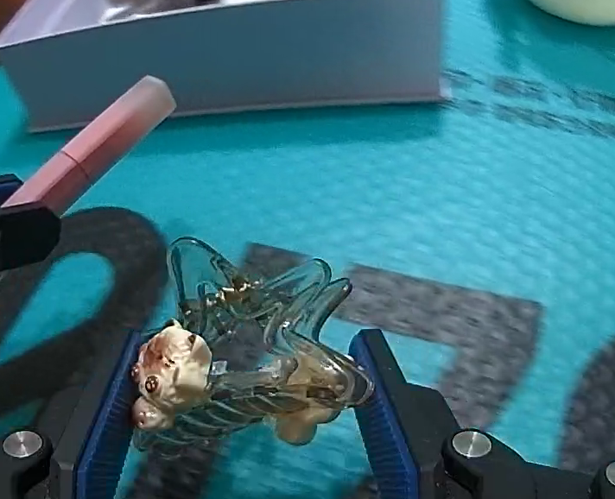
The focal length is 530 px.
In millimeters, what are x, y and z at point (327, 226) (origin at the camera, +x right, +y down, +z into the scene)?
(8, -8, 199)

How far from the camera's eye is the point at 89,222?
0.709 ft

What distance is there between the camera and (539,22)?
26.5 centimetres

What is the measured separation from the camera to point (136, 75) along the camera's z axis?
0.758ft

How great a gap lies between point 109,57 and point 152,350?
173 mm

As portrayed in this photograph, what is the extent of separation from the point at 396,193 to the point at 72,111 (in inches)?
6.68

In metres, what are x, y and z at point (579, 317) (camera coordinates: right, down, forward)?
(0.093, 0.025, 0.164)

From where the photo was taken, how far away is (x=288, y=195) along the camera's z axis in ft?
0.69

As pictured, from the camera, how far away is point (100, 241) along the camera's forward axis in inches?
8.20

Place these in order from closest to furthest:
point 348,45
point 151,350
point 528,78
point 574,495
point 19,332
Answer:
1. point 574,495
2. point 151,350
3. point 19,332
4. point 348,45
5. point 528,78

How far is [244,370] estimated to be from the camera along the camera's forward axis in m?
0.10

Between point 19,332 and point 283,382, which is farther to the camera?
point 19,332

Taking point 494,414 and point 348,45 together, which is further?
point 348,45

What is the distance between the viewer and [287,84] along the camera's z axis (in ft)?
0.76

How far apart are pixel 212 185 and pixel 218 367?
127 millimetres

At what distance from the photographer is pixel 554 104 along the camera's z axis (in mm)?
224

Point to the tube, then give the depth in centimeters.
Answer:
(104, 147), 16.1 centimeters

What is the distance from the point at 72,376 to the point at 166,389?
9.5 centimetres
